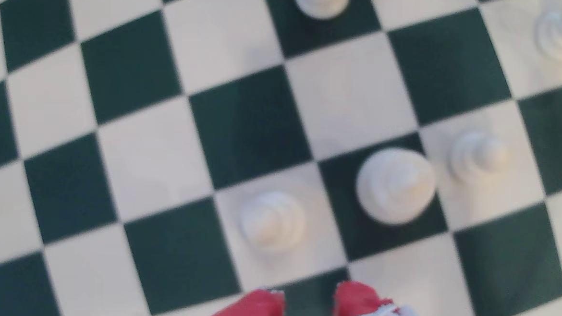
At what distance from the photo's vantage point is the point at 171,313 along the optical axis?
0.673 feet

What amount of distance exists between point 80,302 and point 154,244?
0.130 ft

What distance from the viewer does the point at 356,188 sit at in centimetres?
20.0

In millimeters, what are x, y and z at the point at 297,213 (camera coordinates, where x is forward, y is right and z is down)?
(193, 5, 18)

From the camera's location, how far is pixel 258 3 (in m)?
0.21

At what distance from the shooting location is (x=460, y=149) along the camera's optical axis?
187 millimetres

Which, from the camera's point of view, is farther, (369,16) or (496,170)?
(369,16)

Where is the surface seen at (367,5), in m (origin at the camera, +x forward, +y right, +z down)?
(0.205, 0.031, -0.055)

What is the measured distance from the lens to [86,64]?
0.717ft

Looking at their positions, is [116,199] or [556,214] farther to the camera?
[116,199]

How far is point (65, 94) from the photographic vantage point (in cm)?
21.9

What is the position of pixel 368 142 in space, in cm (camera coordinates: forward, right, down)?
(20.1, 3.0, -0.5)

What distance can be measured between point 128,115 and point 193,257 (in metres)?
0.06

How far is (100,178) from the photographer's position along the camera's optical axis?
21.4 centimetres

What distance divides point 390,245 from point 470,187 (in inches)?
1.33

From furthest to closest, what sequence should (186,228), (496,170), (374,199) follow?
(186,228)
(374,199)
(496,170)

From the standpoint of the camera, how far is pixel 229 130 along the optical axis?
0.21m

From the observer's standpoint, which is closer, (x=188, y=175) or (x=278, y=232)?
(x=278, y=232)

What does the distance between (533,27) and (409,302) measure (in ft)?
0.36

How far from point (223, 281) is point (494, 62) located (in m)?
0.12

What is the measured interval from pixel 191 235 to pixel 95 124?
0.185ft

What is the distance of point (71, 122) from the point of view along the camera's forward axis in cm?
21.7

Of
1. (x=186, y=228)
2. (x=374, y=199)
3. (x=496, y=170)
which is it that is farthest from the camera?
(x=186, y=228)
